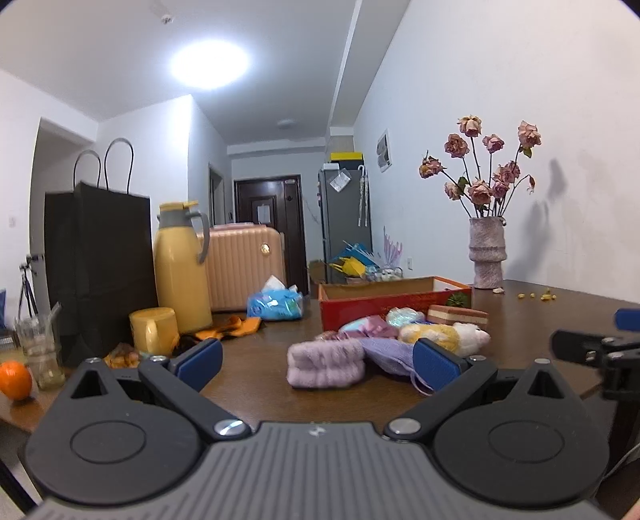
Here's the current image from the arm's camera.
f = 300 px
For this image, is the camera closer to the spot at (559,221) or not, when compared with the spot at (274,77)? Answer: Yes
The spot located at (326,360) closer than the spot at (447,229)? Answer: Yes
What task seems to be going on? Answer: The robot seems to be tidying the soft items on the table, perhaps into the red box.
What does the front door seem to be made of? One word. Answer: Wood
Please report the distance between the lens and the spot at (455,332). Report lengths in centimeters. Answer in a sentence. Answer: Looking through the camera, the spot at (455,332) is about 37.7 cm away.
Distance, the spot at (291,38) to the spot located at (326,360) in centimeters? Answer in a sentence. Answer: The distance from the spot at (291,38) to the spot located at (326,360) is 268.5 cm.
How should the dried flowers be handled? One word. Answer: Gently
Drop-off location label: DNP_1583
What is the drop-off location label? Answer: The drop-off location label is DNP_1583.
